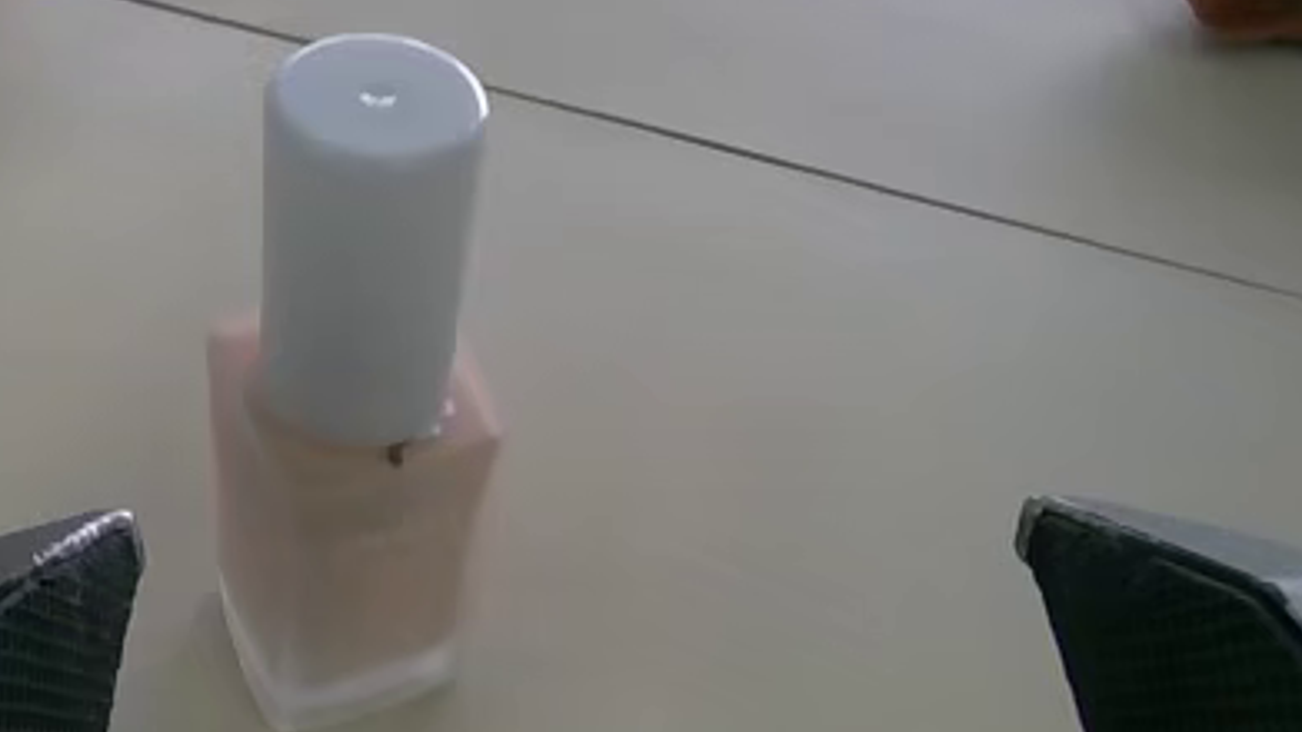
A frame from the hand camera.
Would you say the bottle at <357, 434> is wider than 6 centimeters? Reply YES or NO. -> NO.
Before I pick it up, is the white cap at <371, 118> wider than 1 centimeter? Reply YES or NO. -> YES.
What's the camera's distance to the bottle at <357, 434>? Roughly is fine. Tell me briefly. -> The bottle at <357, 434> is at a depth of 17 centimeters.
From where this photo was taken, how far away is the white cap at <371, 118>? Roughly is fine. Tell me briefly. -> The camera is separated from the white cap at <371, 118> by 14 centimeters.
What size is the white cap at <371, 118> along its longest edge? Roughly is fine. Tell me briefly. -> The object referred to as the white cap at <371, 118> is roughly 5 centimeters long.
